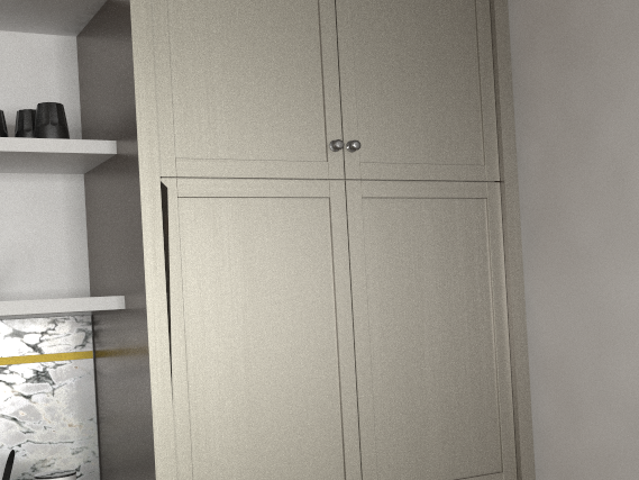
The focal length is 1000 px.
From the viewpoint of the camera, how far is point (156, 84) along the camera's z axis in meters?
2.33

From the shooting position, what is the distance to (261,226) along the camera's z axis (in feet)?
7.95

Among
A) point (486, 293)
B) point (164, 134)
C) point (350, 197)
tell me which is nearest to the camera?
point (164, 134)

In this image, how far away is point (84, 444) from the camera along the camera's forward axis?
106 inches

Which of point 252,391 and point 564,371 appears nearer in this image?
point 252,391

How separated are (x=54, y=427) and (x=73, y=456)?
0.09 metres

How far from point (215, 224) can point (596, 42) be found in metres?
1.03

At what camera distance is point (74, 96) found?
9.10 feet

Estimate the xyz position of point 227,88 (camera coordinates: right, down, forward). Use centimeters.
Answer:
(-22, -36, 241)

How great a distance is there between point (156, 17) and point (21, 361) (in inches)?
37.8

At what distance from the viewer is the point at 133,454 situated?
240 cm

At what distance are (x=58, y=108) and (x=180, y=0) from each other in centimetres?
39

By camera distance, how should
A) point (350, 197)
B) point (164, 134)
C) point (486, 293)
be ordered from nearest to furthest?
point (164, 134) < point (350, 197) < point (486, 293)

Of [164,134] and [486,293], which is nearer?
[164,134]

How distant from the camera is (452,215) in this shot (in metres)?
2.66

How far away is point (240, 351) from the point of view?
2.37 meters

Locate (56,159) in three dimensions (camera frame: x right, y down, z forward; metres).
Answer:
(-0.63, -0.19, 2.48)

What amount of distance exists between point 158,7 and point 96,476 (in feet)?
4.04

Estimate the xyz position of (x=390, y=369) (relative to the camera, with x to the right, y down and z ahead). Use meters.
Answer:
(0.18, 0.33, 2.54)

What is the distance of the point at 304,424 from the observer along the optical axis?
2427mm

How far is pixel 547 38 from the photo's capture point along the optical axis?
2.61 m

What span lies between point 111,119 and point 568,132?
44.9 inches

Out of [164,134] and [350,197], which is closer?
[164,134]
